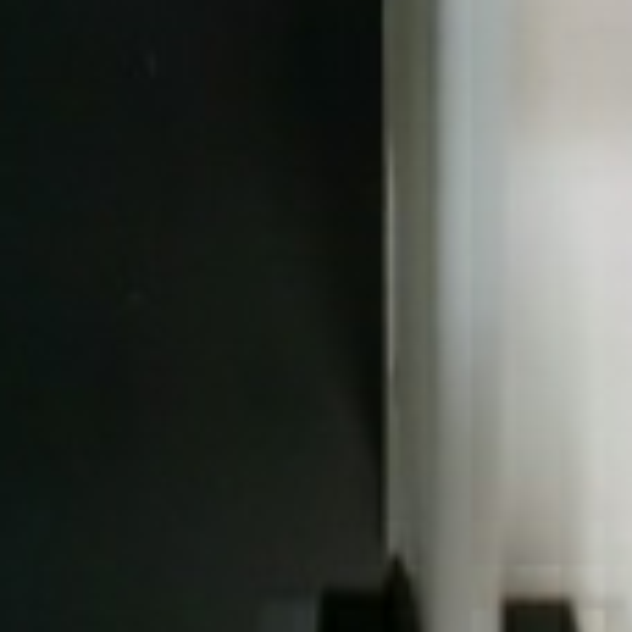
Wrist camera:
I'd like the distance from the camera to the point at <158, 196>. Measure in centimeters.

Approximately 17.9 centimeters

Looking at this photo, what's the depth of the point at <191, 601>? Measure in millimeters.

Approximately 196 millimeters

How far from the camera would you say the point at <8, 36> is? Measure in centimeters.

Approximately 17.4 centimeters

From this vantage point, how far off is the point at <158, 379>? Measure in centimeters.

Approximately 18.6 centimeters

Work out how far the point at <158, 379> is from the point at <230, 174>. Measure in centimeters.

Approximately 2.9 centimeters

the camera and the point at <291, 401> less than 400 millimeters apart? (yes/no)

Yes

